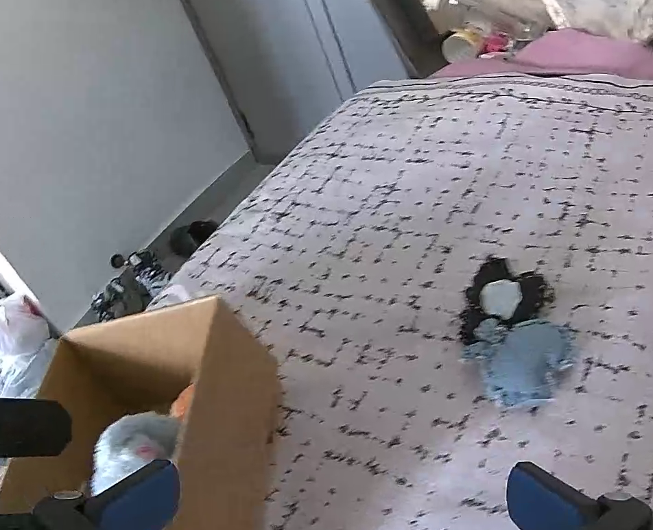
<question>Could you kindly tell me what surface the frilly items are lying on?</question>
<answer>A bed with a patterned cover.</answer>
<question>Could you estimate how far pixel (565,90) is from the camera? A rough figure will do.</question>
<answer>55 centimeters</answer>
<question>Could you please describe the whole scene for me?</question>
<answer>A bed with a pale, dark-patterned cover fills much of the view, with a black frilly item with a white centre and a light blue frilly item lying on it. An open cardboard box holding a grey item and something orange is at the lower left, and parts of a gripper show along the bottom edge. Behind them are a plain grey wall, a grey door or panel, and some dark items on the floor.</answer>
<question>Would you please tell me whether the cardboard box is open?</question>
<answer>Yes, the cardboard box is open.</answer>
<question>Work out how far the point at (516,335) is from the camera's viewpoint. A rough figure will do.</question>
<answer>30 centimeters</answer>
